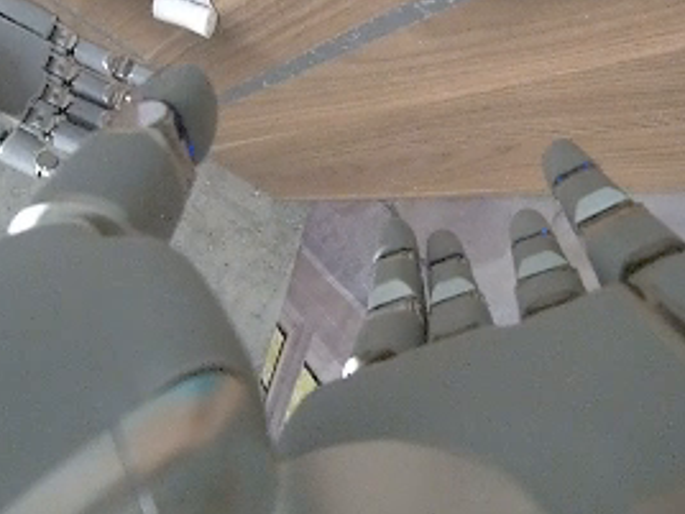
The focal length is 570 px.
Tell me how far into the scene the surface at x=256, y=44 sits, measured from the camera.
52.7cm
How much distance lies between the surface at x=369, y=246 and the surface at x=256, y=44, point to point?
32.9cm
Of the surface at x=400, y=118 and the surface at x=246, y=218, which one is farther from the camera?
the surface at x=246, y=218
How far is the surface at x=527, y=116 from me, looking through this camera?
45.3cm
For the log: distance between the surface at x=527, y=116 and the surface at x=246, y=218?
65.1cm
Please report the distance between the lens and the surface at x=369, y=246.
78.2cm
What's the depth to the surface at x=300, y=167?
82.0cm
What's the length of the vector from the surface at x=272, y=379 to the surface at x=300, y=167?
29.3cm
